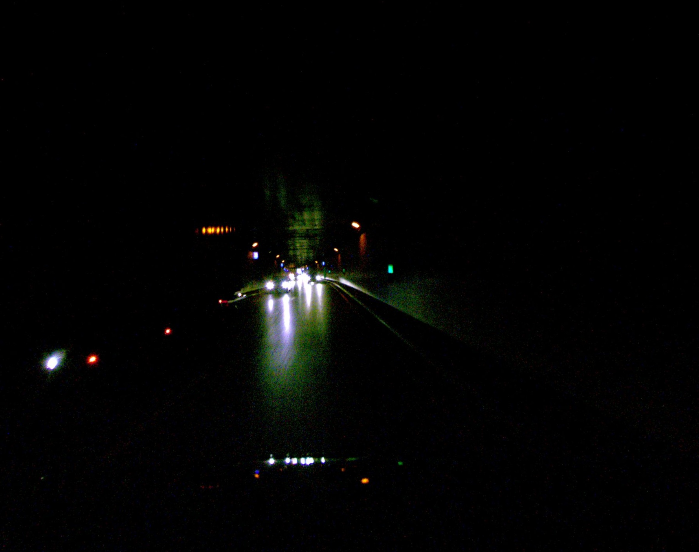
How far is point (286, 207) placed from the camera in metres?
16.1

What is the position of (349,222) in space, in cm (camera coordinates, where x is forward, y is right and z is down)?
(2220, -2, -329)

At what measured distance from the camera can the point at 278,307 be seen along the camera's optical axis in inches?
685

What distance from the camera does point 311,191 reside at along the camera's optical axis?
12853mm

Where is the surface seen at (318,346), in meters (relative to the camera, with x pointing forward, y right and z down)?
(7.96, -0.70, 1.56)

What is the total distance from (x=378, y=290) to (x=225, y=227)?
9631 mm

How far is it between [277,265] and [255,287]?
76.2 feet

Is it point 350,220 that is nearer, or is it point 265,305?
point 265,305

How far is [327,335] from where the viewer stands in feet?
30.8

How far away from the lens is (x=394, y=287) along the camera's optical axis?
13033mm

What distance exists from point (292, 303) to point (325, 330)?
948cm

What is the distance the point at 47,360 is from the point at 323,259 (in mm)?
73903

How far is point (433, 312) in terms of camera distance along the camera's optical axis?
8433mm

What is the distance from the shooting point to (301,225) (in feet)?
74.0

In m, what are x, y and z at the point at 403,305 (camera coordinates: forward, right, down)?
(11.66, 1.72, 0.94)

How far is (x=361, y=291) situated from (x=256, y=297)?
7.74 meters

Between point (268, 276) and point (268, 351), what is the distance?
35.5 meters

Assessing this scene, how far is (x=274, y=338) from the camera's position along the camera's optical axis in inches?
359

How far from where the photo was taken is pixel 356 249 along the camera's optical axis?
27.4 meters
